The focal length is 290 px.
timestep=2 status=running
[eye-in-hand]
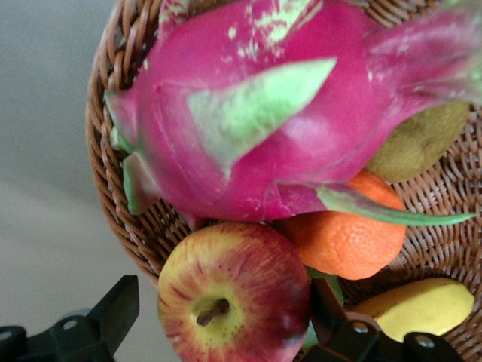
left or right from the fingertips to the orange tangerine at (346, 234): Right
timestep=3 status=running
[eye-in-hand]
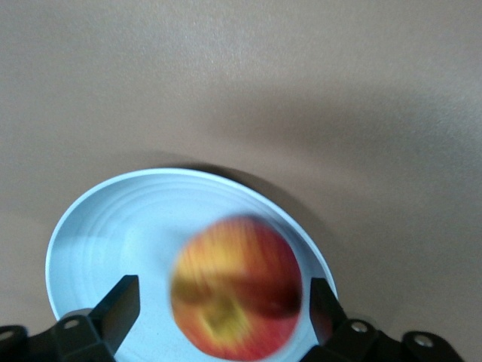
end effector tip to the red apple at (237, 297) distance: 0.022 metres
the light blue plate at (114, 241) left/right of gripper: Left
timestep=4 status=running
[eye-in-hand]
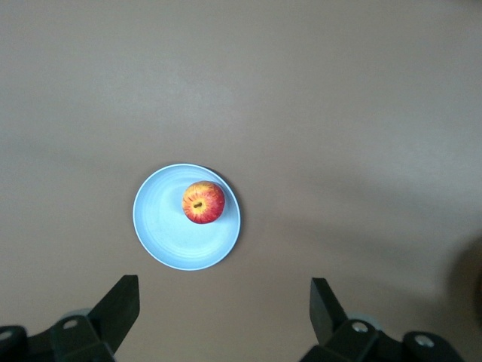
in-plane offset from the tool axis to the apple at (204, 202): Left by 0.055 metres, up by 0.004 metres
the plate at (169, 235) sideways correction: Left by 0.132 metres
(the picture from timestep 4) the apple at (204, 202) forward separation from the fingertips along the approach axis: 0.323 metres
